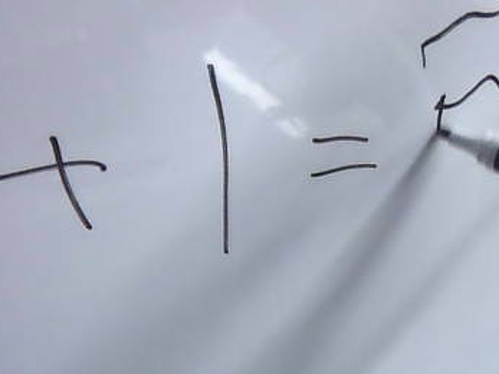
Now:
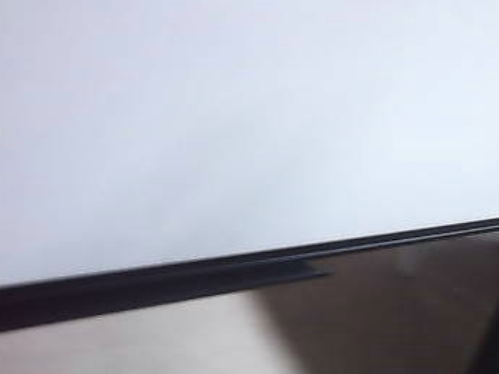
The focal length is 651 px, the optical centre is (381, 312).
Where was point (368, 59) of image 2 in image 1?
out of view
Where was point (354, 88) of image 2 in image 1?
out of view
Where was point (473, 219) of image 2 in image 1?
out of view
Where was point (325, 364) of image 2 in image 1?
out of view
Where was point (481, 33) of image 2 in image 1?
out of view
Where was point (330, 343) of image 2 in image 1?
out of view
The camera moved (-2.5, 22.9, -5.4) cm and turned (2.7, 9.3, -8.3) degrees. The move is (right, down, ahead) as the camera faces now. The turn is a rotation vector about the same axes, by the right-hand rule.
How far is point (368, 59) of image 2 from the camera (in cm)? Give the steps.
Same point in image 1: out of view, so can't triangulate
Depth ≈ 44.1 cm
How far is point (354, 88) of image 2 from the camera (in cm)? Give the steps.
Same point in image 1: out of view, so can't triangulate
Depth ≈ 44.8 cm
